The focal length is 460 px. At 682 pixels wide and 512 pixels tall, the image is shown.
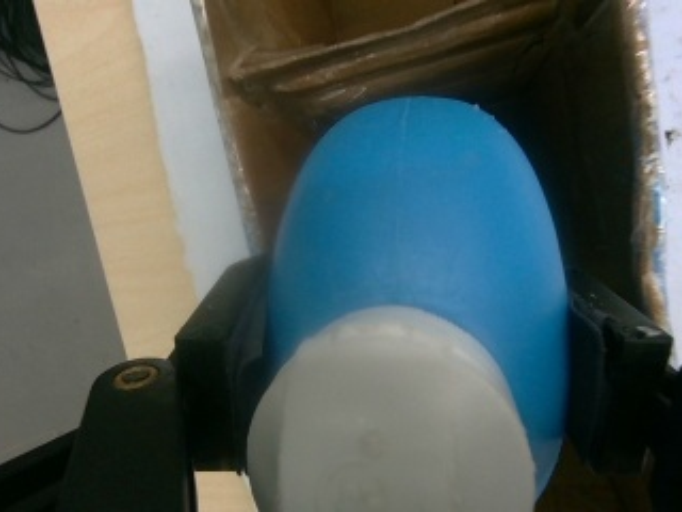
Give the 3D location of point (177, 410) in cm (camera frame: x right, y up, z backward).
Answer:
(-2.2, -2.1, -6.4)

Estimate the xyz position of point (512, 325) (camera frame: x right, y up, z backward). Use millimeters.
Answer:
(28, -11, -74)

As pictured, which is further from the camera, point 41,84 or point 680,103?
point 41,84

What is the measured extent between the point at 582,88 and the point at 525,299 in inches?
3.48

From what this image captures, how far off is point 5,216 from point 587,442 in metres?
1.383

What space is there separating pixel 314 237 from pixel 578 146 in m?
0.109

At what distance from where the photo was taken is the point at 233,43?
0.134m

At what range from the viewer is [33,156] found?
1.109 m

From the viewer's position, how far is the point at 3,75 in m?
1.098

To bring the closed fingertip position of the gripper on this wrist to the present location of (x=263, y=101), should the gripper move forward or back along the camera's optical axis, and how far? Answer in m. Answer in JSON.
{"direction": "forward", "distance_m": 0.035}

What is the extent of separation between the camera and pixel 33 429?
4.002 ft

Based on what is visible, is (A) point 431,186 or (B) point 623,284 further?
(B) point 623,284

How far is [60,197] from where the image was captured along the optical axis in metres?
1.103

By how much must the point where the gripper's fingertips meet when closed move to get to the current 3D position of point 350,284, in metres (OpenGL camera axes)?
(-0.011, 0.003, 0.039)

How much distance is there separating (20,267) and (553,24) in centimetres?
133.3

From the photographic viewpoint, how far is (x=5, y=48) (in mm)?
1065

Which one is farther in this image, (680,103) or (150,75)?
(150,75)

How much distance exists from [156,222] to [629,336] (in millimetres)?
330

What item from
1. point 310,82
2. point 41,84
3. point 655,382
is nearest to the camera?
point 655,382

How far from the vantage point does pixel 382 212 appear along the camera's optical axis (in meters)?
0.077

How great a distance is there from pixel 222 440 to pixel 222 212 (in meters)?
0.257

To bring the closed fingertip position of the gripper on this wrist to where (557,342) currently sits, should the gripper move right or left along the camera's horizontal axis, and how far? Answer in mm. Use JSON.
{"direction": "right", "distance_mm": 25}

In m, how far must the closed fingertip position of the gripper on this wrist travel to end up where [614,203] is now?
0.063

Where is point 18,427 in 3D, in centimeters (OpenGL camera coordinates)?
(-84.7, -45.1, -123.0)

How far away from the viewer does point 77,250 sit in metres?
1.110

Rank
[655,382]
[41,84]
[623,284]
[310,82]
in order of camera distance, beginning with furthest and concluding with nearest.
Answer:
[41,84]
[310,82]
[623,284]
[655,382]

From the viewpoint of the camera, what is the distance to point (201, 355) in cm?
7.2
